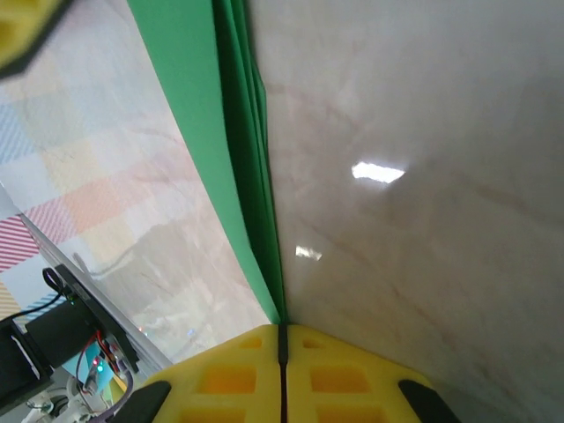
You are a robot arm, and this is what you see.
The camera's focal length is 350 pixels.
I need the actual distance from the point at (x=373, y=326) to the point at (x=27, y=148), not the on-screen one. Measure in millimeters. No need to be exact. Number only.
265
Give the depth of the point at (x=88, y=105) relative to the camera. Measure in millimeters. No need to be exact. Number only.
119
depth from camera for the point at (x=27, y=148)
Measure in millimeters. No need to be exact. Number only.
238
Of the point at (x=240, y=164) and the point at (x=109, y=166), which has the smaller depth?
point at (x=240, y=164)
